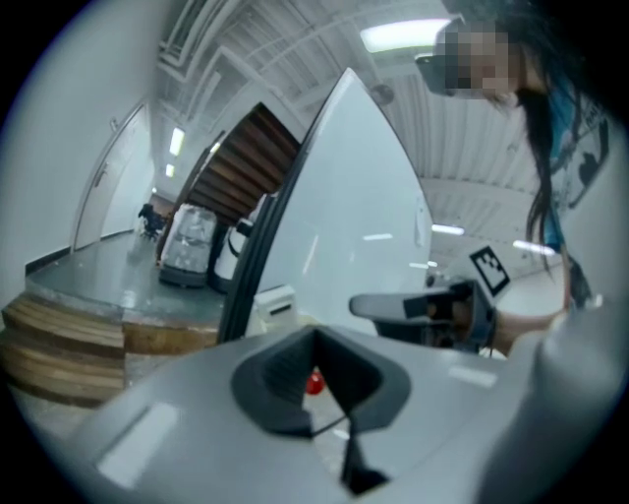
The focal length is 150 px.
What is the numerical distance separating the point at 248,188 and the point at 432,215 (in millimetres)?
3804

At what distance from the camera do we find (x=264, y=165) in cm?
215.8

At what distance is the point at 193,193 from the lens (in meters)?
2.02

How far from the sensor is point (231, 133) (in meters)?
1.55

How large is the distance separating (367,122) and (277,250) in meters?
0.49

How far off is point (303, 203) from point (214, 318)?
64.70 inches

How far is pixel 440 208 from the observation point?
93.38 inches

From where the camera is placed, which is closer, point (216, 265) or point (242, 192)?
point (216, 265)

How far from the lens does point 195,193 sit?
204.6 centimetres

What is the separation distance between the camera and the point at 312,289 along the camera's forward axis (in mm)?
282

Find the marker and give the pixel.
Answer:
(313, 383)

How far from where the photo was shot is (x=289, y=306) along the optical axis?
197mm

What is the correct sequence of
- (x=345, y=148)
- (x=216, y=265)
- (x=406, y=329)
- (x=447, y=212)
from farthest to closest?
1. (x=447, y=212)
2. (x=216, y=265)
3. (x=345, y=148)
4. (x=406, y=329)

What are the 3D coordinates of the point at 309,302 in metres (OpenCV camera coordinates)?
(-0.014, 0.100, 0.279)

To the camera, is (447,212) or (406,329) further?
(447,212)

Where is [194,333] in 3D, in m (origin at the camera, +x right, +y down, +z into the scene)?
(-1.034, 0.694, 0.949)

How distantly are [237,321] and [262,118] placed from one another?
2.32 meters

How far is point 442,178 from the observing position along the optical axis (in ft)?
5.72
